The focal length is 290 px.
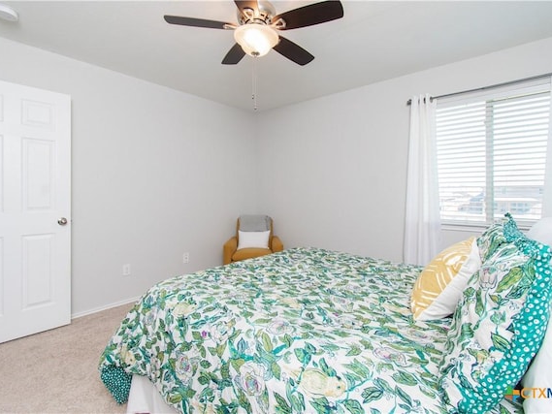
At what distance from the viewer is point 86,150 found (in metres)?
2.77

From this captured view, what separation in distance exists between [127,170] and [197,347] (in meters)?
2.45

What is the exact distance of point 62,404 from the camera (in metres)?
1.60

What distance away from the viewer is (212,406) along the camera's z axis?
1096 millimetres

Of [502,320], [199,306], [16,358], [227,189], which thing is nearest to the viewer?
[502,320]

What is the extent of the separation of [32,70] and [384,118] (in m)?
3.37

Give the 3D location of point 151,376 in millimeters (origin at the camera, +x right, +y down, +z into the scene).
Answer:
(-611, 835, 1401)

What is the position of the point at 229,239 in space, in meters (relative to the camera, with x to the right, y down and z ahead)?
(-0.66, 0.47, 4.03)

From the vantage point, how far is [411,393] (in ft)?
2.62

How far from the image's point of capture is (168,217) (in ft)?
11.2

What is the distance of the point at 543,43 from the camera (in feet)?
7.59

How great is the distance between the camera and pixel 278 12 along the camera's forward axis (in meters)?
1.92

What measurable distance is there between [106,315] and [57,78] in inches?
88.9

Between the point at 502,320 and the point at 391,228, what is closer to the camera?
the point at 502,320

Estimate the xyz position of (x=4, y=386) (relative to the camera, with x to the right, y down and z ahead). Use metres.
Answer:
(-1.66, 1.10, 1.74)

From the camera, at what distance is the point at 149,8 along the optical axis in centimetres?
194

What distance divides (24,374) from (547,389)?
104 inches

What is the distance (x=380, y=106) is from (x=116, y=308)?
356cm

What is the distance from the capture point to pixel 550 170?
2264mm

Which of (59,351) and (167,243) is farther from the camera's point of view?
(167,243)

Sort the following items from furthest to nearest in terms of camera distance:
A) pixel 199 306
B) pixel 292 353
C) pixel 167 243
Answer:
pixel 167 243, pixel 199 306, pixel 292 353

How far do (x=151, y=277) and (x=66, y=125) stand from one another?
176 cm

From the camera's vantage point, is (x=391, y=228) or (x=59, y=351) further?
(x=391, y=228)
